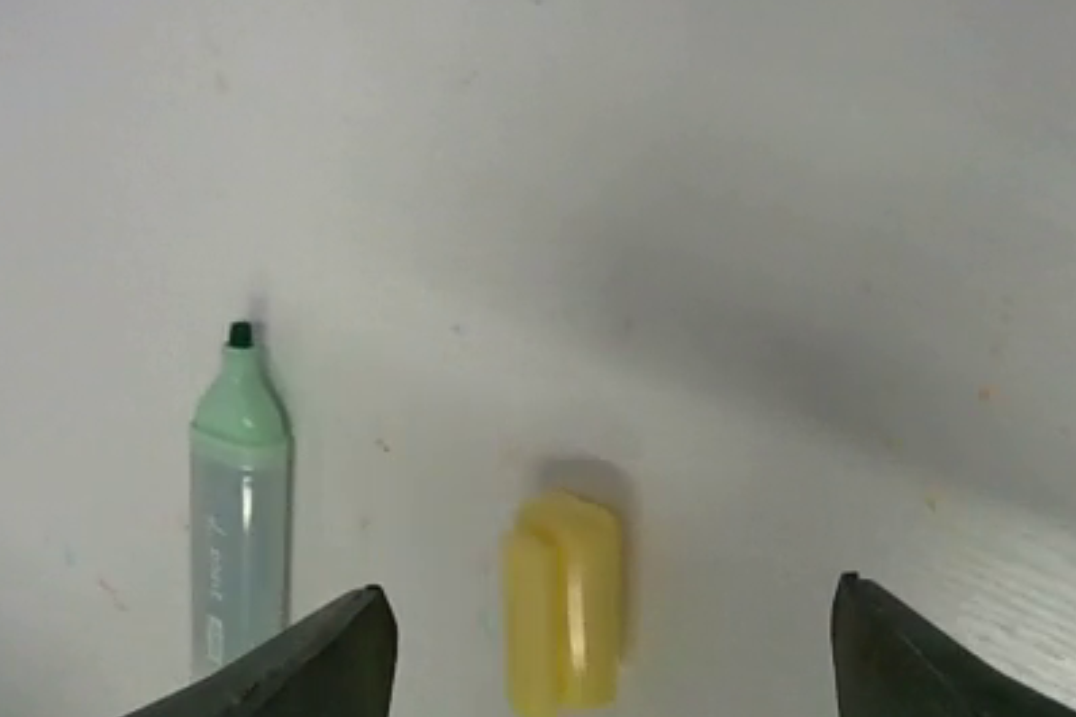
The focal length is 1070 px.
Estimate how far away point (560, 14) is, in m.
0.188
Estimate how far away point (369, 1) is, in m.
0.203
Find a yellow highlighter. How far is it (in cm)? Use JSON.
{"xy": [563, 542], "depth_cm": 20.4}
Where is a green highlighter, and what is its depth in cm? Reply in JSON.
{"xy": [239, 439], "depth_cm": 23.5}
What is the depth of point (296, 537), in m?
0.252
